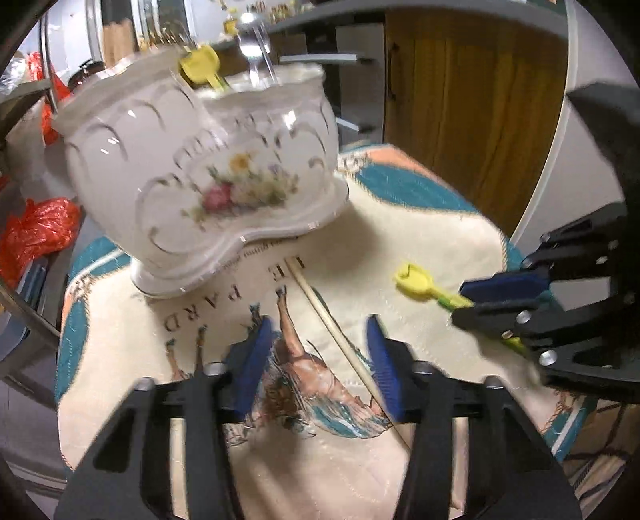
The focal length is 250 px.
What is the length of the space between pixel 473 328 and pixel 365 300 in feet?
0.230

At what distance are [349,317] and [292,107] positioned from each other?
0.122 m

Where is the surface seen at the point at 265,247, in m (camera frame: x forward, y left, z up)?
(0.185, 0.039, 0.011)

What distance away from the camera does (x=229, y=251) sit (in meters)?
0.155

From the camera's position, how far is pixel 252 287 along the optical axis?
162mm

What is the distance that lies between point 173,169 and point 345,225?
135 millimetres

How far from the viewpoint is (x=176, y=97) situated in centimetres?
8.4

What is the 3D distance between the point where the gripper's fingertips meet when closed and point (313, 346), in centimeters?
1.2

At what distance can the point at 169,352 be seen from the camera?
0.433 feet

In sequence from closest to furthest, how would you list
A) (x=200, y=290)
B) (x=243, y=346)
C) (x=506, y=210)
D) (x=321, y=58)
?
(x=243, y=346), (x=200, y=290), (x=506, y=210), (x=321, y=58)

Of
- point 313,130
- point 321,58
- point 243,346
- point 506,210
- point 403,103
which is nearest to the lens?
point 243,346

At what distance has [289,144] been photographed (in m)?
0.118

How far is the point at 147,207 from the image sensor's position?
0.097m

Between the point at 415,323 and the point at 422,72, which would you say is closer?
the point at 415,323

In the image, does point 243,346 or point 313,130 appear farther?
point 313,130

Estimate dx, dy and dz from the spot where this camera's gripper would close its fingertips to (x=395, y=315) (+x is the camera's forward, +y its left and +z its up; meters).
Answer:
(0.010, -0.047, 0.003)

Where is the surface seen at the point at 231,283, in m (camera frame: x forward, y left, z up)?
(0.165, 0.060, -0.015)

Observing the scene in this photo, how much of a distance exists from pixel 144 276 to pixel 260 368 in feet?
0.398

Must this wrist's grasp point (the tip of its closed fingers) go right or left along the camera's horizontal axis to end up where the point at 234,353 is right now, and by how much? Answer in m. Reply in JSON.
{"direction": "left", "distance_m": 0.033}

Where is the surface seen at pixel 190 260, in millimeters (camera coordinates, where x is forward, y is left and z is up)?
(141, 80, 1)

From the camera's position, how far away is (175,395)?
0.063 meters

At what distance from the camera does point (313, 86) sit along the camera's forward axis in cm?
11.0

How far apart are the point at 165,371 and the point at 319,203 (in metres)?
0.153

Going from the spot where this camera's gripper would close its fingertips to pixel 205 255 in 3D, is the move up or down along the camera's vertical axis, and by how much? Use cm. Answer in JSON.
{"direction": "up", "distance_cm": 3.9}

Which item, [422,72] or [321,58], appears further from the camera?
[321,58]

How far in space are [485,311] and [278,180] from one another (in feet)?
0.450

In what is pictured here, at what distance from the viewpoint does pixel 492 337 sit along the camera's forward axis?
4.73 inches
